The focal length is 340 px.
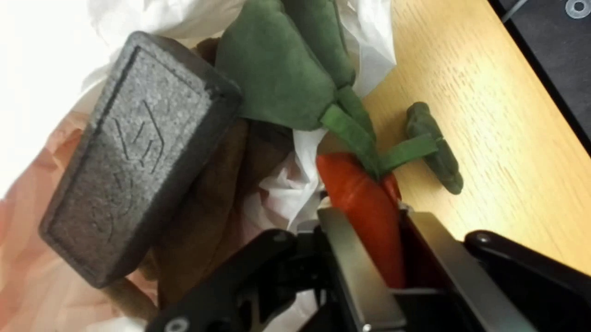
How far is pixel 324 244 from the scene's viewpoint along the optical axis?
11.2 cm

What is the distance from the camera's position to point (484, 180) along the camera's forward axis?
23.5cm

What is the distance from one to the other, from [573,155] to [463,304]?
207 mm

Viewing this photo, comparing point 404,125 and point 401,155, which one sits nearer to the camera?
point 401,155

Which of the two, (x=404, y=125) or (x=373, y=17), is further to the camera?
(x=404, y=125)

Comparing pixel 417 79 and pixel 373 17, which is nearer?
pixel 373 17

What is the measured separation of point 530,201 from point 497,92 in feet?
0.255

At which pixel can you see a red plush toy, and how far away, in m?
[358, 193], 0.140 m

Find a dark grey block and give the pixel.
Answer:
(134, 157)

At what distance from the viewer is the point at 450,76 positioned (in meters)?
0.239

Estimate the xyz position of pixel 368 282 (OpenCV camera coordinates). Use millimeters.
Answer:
(18, 30, 88)

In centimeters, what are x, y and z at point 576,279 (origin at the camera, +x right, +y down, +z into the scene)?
(8.2, 3.3, 9.9)

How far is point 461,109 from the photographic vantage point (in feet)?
0.780

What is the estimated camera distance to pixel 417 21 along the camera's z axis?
0.795 ft

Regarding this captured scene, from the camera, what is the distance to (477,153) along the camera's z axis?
23.6cm

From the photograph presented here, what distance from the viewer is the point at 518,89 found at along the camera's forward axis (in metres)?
0.232

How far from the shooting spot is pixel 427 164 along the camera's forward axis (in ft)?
0.759

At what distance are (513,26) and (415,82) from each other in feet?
0.357
